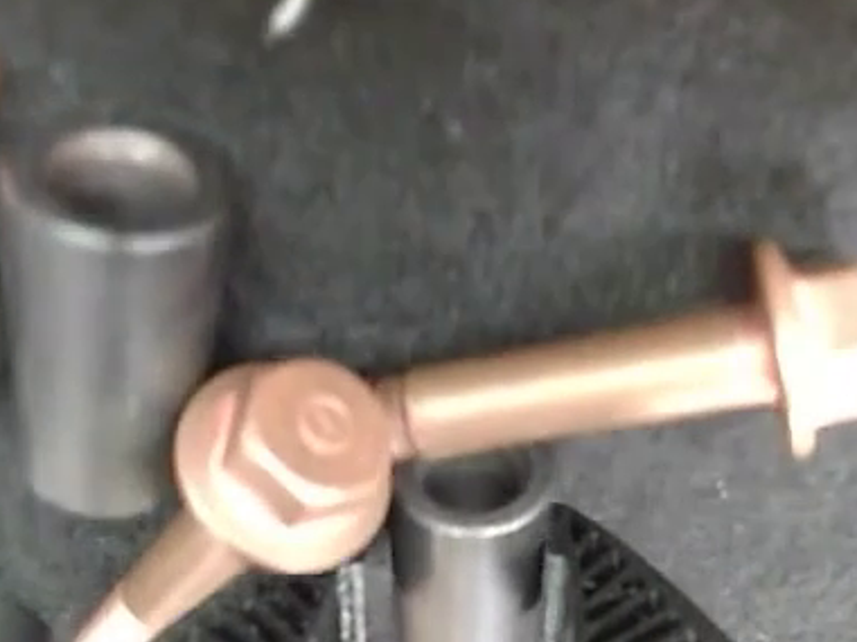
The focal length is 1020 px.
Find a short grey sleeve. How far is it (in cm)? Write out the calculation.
Position in the image: (470, 532)
Edge pixels: (393, 576), (544, 576)
Span in pixels = 544 - 393 = 151 px
Real span ~ 1.8 cm
Depth = focal length * real span / span in pixels = 1020 * 1.8 / 151 = 12.2 cm
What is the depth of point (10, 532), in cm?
14.3
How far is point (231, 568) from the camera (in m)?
0.127
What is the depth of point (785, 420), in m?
0.106
